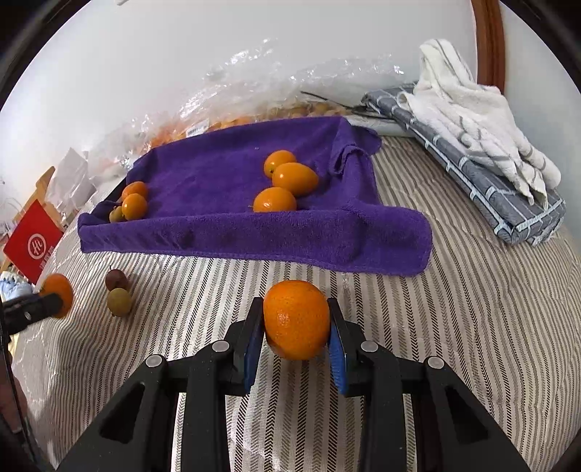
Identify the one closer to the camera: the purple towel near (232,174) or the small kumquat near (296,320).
the small kumquat
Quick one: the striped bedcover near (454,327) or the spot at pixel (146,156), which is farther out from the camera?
the spot at pixel (146,156)
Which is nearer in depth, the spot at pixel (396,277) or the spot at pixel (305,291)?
the spot at pixel (305,291)
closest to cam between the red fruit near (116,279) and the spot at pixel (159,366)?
the spot at pixel (159,366)
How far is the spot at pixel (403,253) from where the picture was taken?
134 mm
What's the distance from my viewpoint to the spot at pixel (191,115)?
354 mm
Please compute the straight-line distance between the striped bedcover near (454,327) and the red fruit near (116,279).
264 mm
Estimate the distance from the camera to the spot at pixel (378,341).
113 mm
